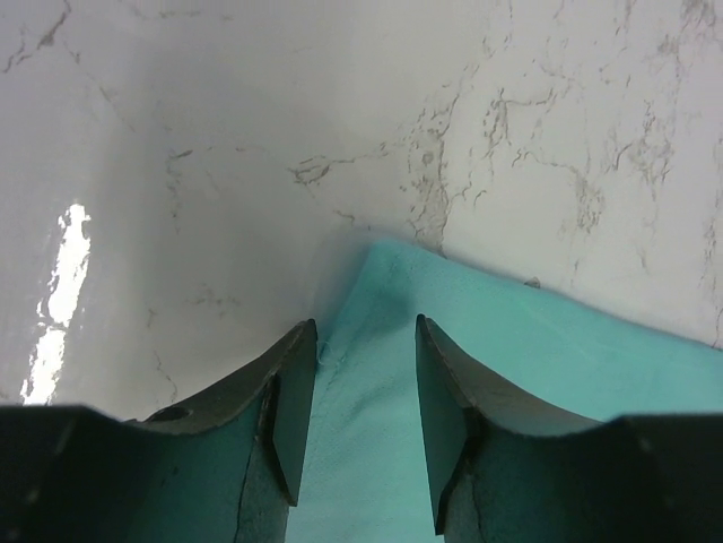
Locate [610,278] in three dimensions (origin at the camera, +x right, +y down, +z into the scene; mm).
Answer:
(120, 3, 217)

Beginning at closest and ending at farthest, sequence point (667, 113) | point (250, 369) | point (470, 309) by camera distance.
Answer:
point (250, 369)
point (470, 309)
point (667, 113)

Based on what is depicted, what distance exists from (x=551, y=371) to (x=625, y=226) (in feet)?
0.256

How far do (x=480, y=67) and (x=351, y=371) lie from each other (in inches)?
4.66

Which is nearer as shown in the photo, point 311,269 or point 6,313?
point 6,313

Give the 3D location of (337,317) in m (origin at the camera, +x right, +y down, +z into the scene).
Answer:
(-0.011, 0.015, 0.156)

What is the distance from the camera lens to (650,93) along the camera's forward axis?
19.5 centimetres

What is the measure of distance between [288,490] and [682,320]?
255 mm

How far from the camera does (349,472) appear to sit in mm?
178

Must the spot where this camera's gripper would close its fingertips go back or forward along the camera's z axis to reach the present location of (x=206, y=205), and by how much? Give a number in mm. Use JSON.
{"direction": "back", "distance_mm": 21}

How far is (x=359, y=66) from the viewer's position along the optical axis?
5.39 inches

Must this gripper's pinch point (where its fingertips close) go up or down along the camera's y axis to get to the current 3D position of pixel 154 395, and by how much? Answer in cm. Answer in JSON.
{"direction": "down", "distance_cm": 1.9}

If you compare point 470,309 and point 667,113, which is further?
point 667,113

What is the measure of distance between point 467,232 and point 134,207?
0.114 metres

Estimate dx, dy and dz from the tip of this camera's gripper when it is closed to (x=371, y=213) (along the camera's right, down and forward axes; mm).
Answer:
(3, -39, 3)

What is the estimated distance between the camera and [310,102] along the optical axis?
134 mm

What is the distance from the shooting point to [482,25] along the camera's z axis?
0.151 m

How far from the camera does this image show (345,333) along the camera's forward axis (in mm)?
159

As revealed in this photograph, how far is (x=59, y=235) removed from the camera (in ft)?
0.377

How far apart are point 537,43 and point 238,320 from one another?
0.146 m

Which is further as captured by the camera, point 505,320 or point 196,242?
point 505,320

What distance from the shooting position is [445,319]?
177mm

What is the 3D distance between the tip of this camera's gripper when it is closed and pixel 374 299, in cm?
1.5

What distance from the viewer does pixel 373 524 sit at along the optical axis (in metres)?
0.191

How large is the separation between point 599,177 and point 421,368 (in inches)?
4.98

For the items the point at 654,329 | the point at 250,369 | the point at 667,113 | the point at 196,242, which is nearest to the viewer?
the point at 250,369

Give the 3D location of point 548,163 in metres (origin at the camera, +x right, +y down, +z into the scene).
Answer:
(0.074, -0.045, 0.180)
